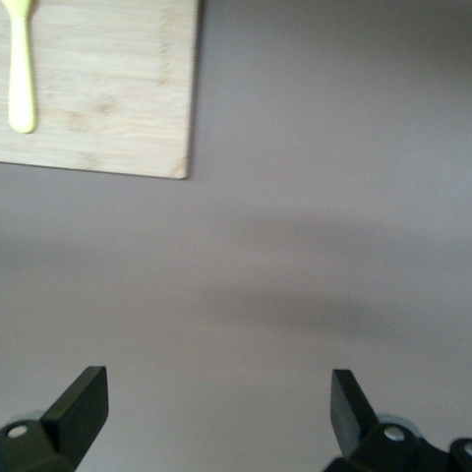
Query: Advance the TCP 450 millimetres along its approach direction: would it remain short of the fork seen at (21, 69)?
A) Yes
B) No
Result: B)
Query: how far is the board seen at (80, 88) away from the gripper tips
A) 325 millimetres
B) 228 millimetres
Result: A)
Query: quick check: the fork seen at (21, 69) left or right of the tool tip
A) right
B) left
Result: B)
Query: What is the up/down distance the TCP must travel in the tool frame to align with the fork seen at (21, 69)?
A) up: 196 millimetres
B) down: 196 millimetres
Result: A)
